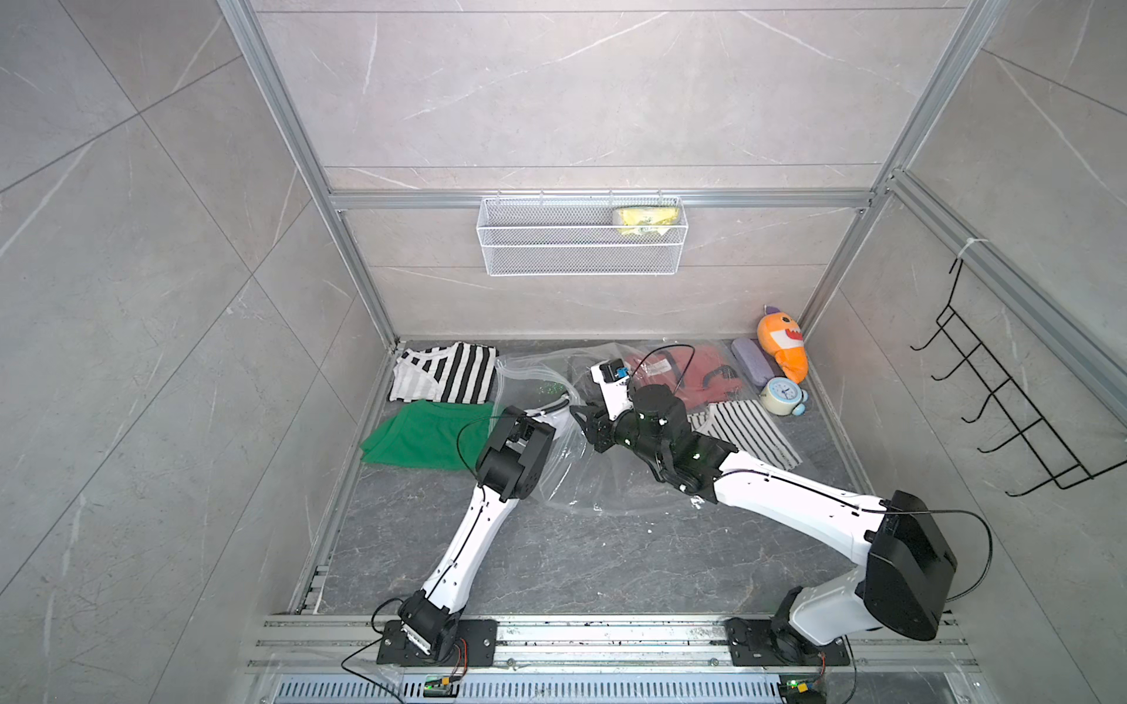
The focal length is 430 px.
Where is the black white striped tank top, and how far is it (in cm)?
(460, 371), 114.3 cm
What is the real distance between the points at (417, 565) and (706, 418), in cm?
71.8
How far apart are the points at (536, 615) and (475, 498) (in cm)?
27.8
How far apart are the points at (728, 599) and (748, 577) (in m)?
0.060
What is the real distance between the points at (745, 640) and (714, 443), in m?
0.408
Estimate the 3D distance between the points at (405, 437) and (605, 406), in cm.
55.5
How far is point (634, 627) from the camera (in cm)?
77.3
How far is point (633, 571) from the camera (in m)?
0.830
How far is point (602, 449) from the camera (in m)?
0.694
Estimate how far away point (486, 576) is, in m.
0.826
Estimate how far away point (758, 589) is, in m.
0.811
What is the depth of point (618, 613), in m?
0.784
